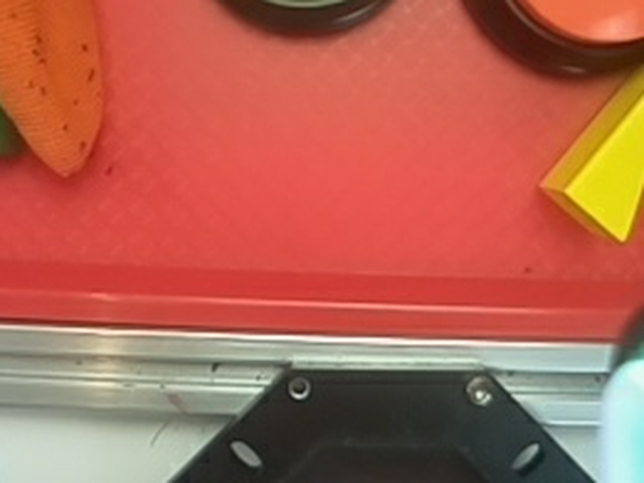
(1) What's the depth of the small yellow wedge block in this frame?
Solution: 26.4 centimeters
(2) Please estimate how far pixel (366, 48) lies from pixel (77, 107).
Solution: 10.3 centimeters
(3) Compute the depth of the red tray seen at (297, 203) in camera coordinates.
Solution: 29.2 centimeters
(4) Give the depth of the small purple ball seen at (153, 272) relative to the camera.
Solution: This image doesn't seem to have a small purple ball in it.
(5) Estimate the distance from the camera to pixel (467, 242).
Solution: 29.6 centimeters
